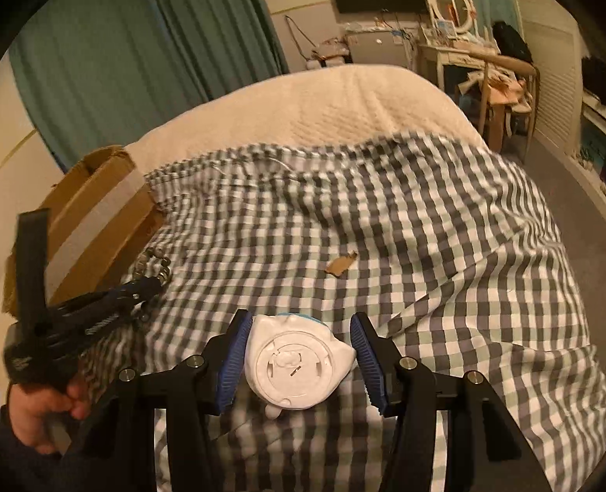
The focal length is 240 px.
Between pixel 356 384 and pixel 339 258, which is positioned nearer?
pixel 356 384

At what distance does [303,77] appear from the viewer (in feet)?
1.350

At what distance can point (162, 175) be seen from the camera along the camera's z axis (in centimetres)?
34.8

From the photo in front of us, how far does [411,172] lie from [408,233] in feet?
0.243

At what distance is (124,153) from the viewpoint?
0.238 meters

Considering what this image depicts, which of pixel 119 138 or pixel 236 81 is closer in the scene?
pixel 119 138

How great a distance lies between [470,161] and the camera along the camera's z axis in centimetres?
19.3

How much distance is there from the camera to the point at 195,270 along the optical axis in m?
0.248

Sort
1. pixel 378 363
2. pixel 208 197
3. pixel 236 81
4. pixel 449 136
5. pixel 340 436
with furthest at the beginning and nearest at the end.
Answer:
1. pixel 236 81
2. pixel 208 197
3. pixel 449 136
4. pixel 340 436
5. pixel 378 363

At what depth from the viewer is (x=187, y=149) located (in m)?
0.375

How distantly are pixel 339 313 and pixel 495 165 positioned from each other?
220mm

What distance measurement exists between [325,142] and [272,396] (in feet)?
0.980

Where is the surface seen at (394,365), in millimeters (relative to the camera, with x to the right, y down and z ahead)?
(32, 41, 71)

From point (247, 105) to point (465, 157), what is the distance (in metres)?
0.381

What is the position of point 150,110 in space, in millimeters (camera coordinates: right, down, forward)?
(-1135, -1028, 1313)

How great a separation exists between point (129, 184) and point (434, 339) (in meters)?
0.379

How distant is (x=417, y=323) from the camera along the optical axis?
0.486ft

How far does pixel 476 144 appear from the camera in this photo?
225 mm

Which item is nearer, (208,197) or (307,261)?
(307,261)

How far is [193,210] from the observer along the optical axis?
31.6cm

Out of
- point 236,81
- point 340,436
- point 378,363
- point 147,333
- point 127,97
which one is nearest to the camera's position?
point 378,363

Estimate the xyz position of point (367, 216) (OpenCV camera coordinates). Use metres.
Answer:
(0.059, -0.027, 0.216)

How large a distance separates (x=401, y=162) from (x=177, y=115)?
209.3 centimetres
